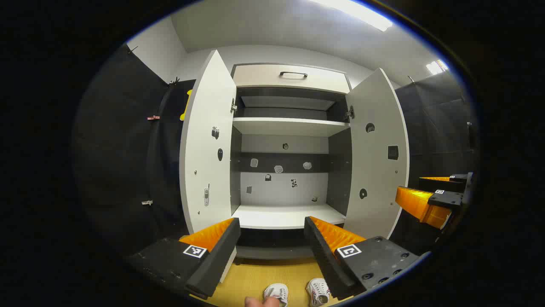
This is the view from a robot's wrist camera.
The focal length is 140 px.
Figure out whether point column 235, row 122 or point column 221, row 244 is nearer the camera.
(1) point column 221, row 244
(2) point column 235, row 122
1

Camera distance of point column 211, row 223?
(1) 11.8 inches
(2) 5.7 inches
(3) 24.5 inches
1

How far apart, point to point, are point column 235, row 122 and point column 221, row 244?
(1) 20.0 inches
(2) 32.6 inches
1

How far from the camera would you say point column 188, row 68 is?
(1) 117.7 inches
(2) 34.3 inches
(3) 63.6 inches
2

